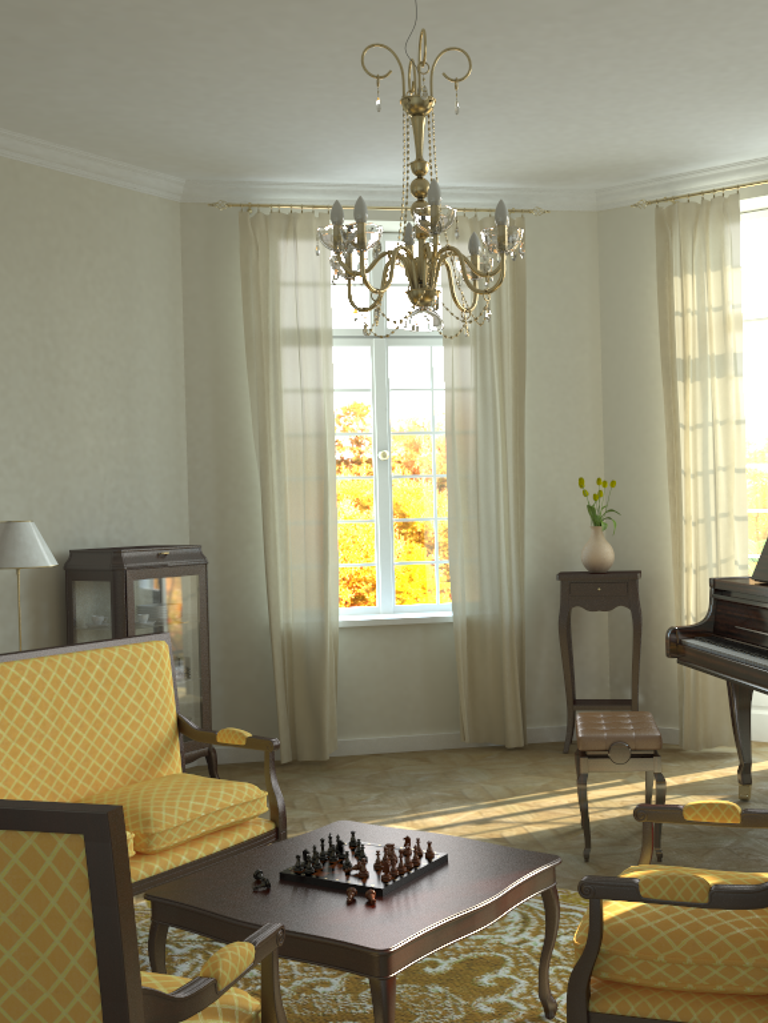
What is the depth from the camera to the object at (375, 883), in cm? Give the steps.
Edge pixels: (280, 879), (448, 856)
True span parallel to the image plane ~ 50.6 cm
Span in pixels = sqrt((448 - 280)**2 + (879 - 856)**2) = 170 px
Focal length ~ 1180 px
Distance = focal length * true span / span in pixels = 1180 * 50.6 / 170 = 351.2 cm
